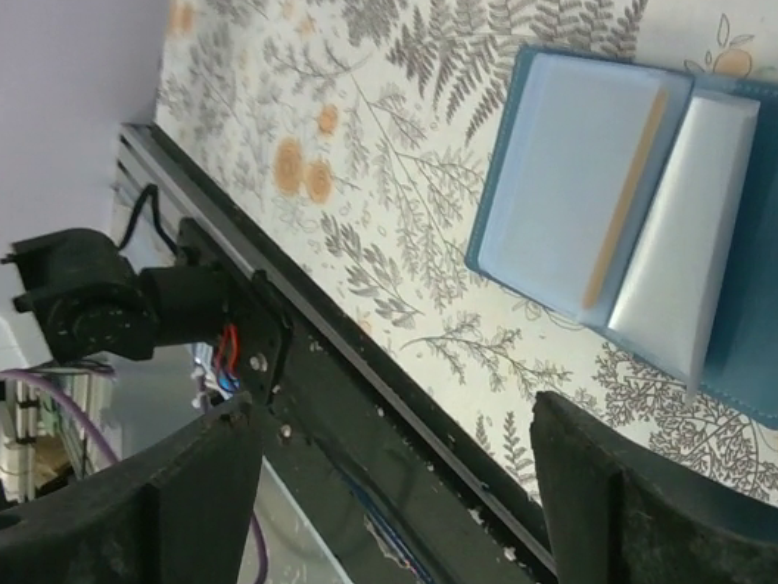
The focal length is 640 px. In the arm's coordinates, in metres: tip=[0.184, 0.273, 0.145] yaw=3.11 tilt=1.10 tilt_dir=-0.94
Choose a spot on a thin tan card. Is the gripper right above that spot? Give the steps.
Thin tan card: at (628, 188)
Spot straight below the gripper: (663, 356)
Gap right in the image ≈ -0.017 m
Gap up in the image ≈ 0.060 m
Image right, in the arm's axes = (cos(yaw), sin(yaw)) = (cos(3.11), sin(3.11)) = (-1.000, 0.032)
Image up, in the arm's axes = (-sin(yaw), cos(yaw)) = (-0.032, -1.000)
Move = gap right × image right + gap up × image up = -0.017 × (-1.000, 0.032) + 0.060 × (-0.032, -1.000) = (0.015, -0.061) m
New position = tip + move = (0.184, 0.273) + (0.015, -0.061) = (0.199, 0.212) m
Length of the move = √(0.015² + (-0.061)²) = 0.063 m
Lined up (within 0.02 m)? 0.063 ≥ 0.02, so no
